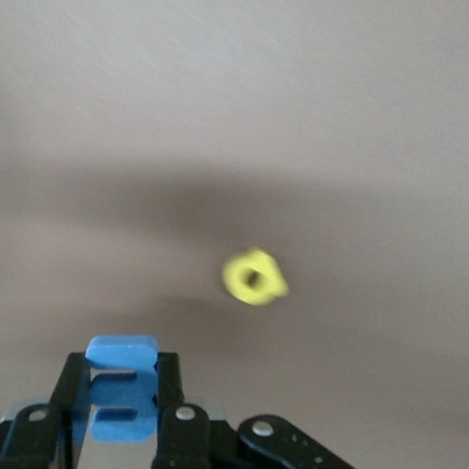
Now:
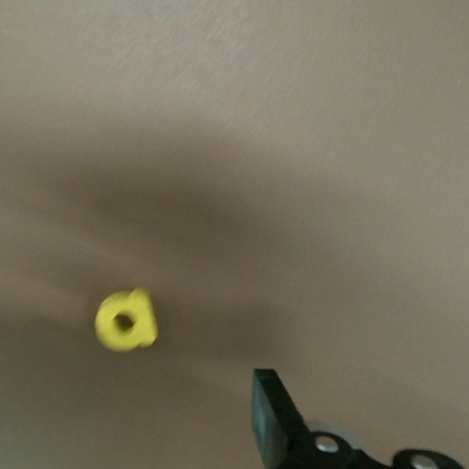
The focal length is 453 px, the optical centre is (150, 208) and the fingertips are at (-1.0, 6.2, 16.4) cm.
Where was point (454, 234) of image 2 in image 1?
out of view
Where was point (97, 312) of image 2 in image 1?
[223, 276]
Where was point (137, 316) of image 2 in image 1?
[260, 270]
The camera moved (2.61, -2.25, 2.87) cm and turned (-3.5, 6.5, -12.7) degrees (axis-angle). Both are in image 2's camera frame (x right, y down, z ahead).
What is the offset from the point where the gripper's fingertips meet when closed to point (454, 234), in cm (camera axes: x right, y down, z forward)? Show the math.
In image 1: out of view, so can't triangulate
Depth by eye ≈ 19.4 cm
Right of the camera ≈ 13.2 cm
Down from the camera ≈ 1.1 cm
Offset = (right, down, depth) - fingertips = (13.2, 1.1, 19.4) - (-1.0, 6.2, 16.4) = (14.2, -5.1, 3.0) cm
Between the fingers? no
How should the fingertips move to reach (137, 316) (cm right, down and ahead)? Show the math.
In image 1: (260, 270)
Lens distortion: small
Corrected for the turn = (260, 270) rotated by (3.5, -6.5, 12.7) degrees = (194, 258)
Shift in y = 258 - 316 = -58 px
Pixels from centre = 258 - 208 = 50 px
Depth = (focal length * move down - pixels from centre * move ahead) / shift = (453 * (-2.25) - 50 * 2.87) / (-58) = (-1019.25 - 143.5) / (-58) = -1162.75 / (-58) = 20.0 cm
Right of the camera = (x - centre x) * depth / focal length = (137 - 150) * 20.0 / 453 = -0.6 cm
Down from the camera = (y - centre y) * depth / focal length = (316 - 208) * 20.0 / 453 = 4.8 cm
Offset = (right, down, depth) - fingertips = (-0.6, 4.8, 20.0) - (-1.0, 6.2, 16.4) = (0.4, -1.4, 3.6) cm
Between the fingers? no
